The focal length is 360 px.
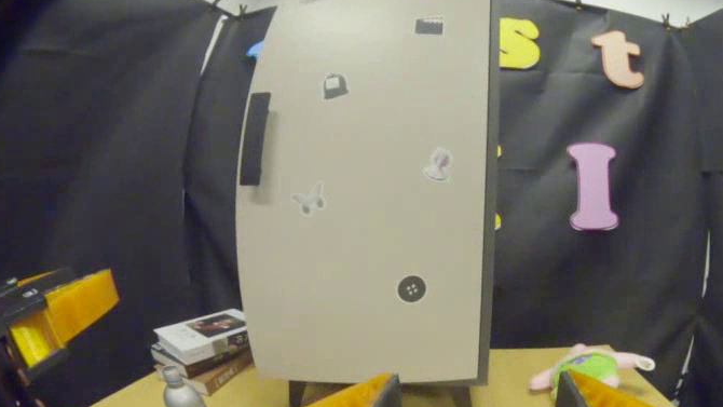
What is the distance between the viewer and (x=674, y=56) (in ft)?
2.46

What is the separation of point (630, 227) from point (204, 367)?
128.5cm

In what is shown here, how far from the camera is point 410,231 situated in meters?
0.48

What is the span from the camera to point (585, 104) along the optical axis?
882mm

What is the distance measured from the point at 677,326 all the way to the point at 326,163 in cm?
121.4

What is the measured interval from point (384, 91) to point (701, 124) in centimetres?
106.3

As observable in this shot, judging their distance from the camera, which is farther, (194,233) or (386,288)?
(194,233)

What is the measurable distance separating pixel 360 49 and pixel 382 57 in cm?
4.1

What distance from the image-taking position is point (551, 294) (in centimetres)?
89.6

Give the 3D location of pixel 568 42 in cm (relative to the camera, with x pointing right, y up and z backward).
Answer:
(65.3, 67.9, -93.5)

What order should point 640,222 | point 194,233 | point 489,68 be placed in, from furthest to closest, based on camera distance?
point 194,233, point 640,222, point 489,68

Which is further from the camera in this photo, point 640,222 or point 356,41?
point 640,222

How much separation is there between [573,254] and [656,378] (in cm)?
67.7

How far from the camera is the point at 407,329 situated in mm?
471

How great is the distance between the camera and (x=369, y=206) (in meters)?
0.49

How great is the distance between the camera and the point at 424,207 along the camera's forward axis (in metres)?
0.48

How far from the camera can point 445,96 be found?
1.589ft

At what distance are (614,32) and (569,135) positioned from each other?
53.5 cm

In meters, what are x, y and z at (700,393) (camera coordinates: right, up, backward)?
(1.073, -0.718, -0.545)

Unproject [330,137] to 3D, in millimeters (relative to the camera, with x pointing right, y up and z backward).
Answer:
(-49, 108, -500)

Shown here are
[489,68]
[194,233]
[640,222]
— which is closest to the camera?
[489,68]

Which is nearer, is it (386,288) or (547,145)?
(386,288)

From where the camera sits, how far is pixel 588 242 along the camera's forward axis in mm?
863
